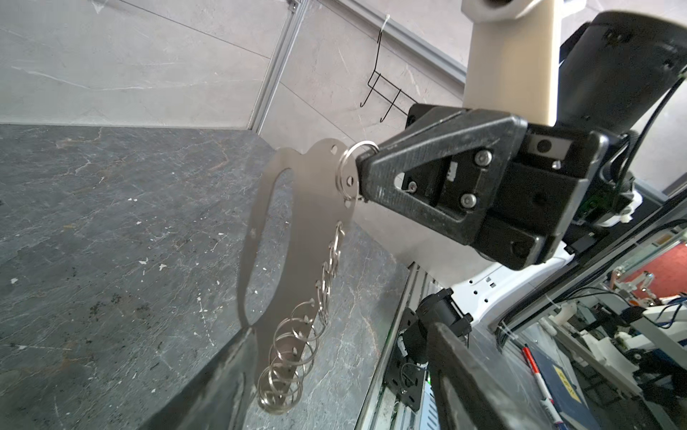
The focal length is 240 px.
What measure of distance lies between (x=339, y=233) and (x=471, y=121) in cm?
7.8

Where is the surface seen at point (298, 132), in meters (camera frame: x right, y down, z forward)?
(-0.158, -0.237, 0.859)

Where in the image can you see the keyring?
(297,208)

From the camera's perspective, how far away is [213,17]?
57.7cm

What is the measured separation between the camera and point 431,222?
120 mm

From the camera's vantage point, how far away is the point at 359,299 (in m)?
0.526

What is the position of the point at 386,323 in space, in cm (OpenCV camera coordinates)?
(9.2, 23.9, 51.6)

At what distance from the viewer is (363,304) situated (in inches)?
20.52

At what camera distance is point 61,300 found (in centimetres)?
27.4

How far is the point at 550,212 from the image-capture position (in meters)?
0.114

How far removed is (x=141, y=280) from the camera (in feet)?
1.087

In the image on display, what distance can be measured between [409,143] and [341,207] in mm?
38

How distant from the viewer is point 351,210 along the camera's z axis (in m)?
0.101

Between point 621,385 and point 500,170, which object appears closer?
point 500,170

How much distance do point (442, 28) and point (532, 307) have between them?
2.374 feet

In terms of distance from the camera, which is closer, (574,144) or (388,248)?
(574,144)

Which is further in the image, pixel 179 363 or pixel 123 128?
pixel 123 128

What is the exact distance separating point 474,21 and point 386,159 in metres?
0.092
